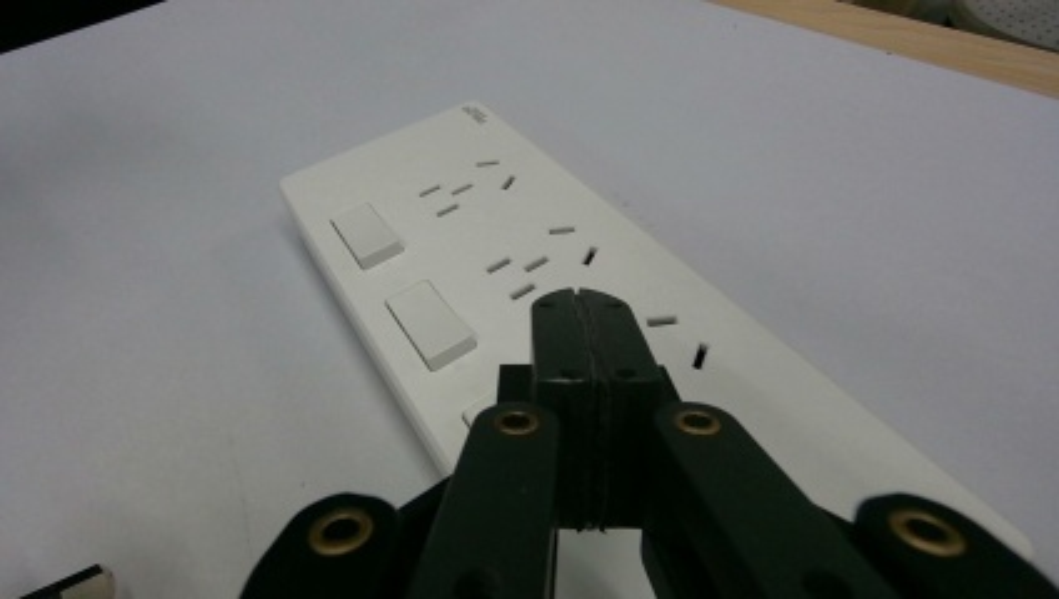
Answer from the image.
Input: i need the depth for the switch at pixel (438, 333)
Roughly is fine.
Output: about 14cm
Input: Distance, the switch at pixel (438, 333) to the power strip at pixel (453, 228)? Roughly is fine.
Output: about 4cm
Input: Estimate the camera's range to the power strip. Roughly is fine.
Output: about 17cm
